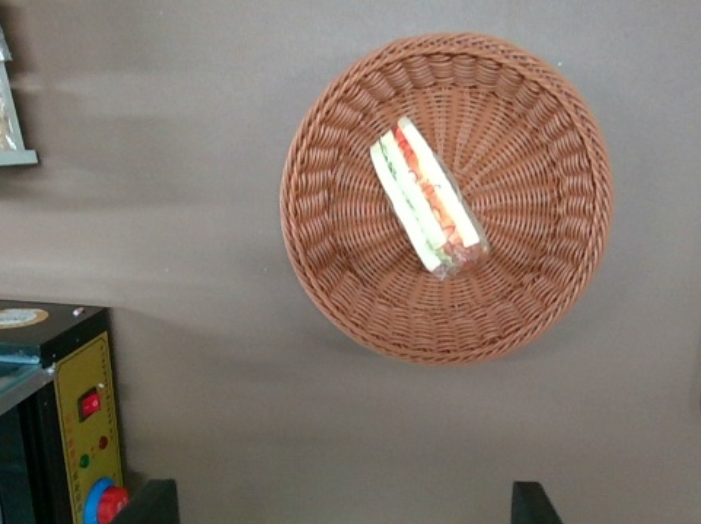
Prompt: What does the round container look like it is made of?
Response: It seems to be made of woven wicker or a similar woven material.

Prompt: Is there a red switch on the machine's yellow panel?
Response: Yes, there is.

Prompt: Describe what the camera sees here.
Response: A round brown basket with a wrapped sandwich in it rests on a plain grey surface. At the lower left is part of a black machine with a yellow control panel, and a light-coloured object is cut off at the upper left edge. Two dark gripper tips show along the bottom.

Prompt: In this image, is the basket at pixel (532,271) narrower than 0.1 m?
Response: No.

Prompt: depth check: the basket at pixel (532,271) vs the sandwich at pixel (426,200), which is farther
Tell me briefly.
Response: the basket

